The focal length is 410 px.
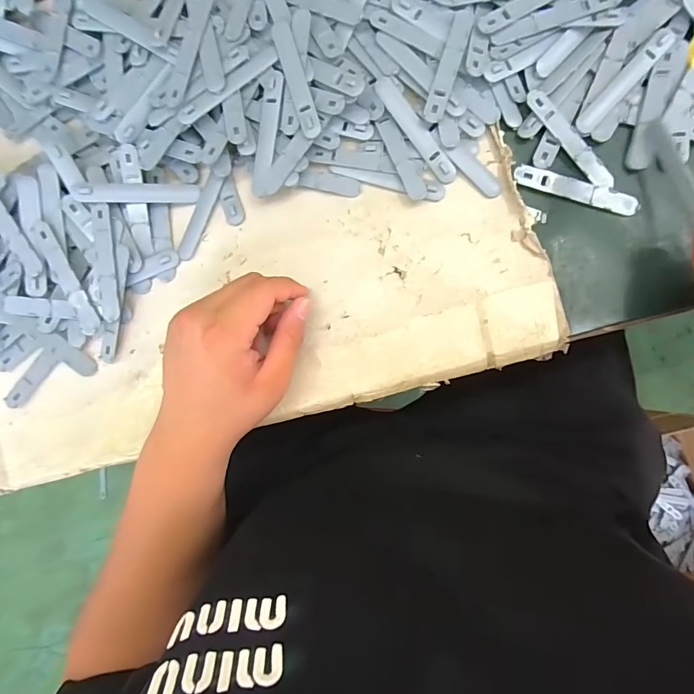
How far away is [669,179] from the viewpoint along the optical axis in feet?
0.99

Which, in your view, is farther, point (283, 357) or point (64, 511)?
point (64, 511)

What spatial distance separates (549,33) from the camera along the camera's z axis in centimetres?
31.4

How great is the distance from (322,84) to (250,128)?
6.5 cm

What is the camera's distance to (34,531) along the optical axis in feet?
3.92

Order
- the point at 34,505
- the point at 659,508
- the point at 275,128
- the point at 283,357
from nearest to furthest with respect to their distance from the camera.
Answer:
the point at 283,357 < the point at 275,128 < the point at 659,508 < the point at 34,505

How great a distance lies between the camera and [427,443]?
15.73 inches

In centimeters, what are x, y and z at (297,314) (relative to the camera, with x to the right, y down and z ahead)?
(-3.6, -2.3, 29.4)

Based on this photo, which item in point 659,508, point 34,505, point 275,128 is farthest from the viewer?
point 34,505

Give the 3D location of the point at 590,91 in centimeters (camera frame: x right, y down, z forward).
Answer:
(18.8, -19.7, 31.3)

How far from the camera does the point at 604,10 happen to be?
308 millimetres

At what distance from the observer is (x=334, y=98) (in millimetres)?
311

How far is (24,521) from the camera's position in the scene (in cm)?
116.9

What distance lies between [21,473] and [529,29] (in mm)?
542

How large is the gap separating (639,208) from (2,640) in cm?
192.6

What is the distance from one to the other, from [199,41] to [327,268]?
0.20 metres

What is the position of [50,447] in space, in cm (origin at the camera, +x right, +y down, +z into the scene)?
(-24.8, 8.4, 34.0)

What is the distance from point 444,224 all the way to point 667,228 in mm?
167

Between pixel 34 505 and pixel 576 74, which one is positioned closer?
pixel 576 74

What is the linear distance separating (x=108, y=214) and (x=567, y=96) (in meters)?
0.37

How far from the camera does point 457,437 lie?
16.10 inches

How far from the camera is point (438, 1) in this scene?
0.32m
